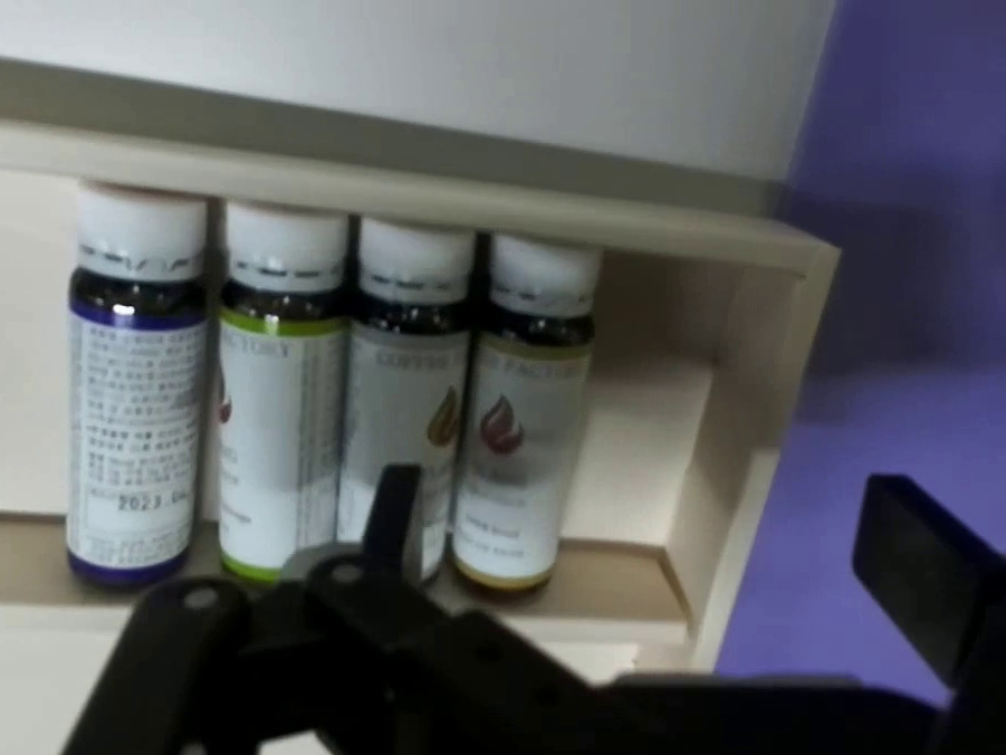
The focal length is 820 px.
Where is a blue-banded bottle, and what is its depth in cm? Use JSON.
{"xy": [137, 424], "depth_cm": 15.6}
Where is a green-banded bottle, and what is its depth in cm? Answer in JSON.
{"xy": [283, 437], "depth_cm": 16.5}
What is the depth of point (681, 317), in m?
0.188
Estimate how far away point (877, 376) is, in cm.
20.1
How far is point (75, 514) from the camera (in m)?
0.165
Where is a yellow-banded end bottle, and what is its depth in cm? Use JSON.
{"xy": [523, 447], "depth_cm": 17.4}
